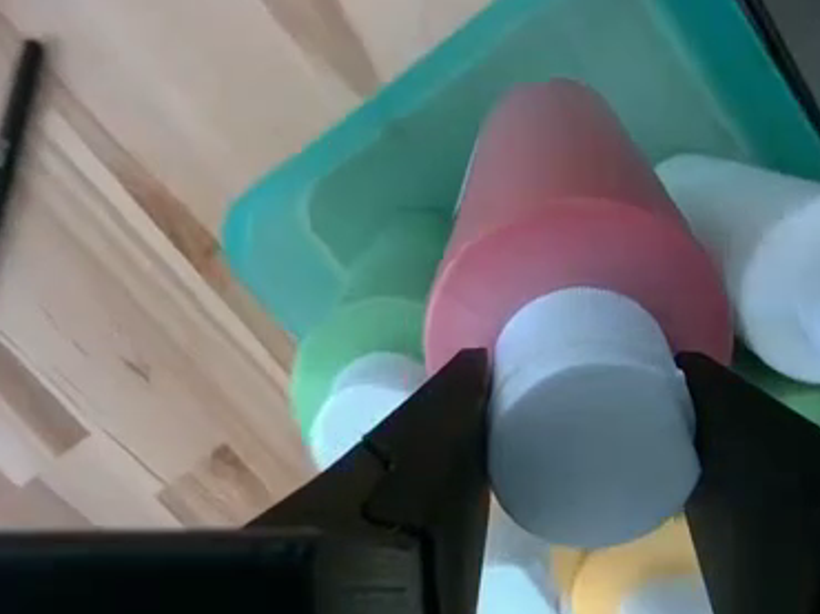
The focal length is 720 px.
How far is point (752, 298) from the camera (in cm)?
18.0
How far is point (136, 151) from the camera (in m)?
0.294
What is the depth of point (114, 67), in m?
0.286
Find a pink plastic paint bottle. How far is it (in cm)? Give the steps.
Pixel: (575, 289)
Opposite edges: (438, 277), (729, 357)
Apparent size = sqrt((729 - 438)**2 + (357 - 277)**2) = 302 px
Real size ~ 4.7 cm
Distance from the camera = focal length * real size / apparent size = 720 * 4.7 / 302 = 11.2 cm
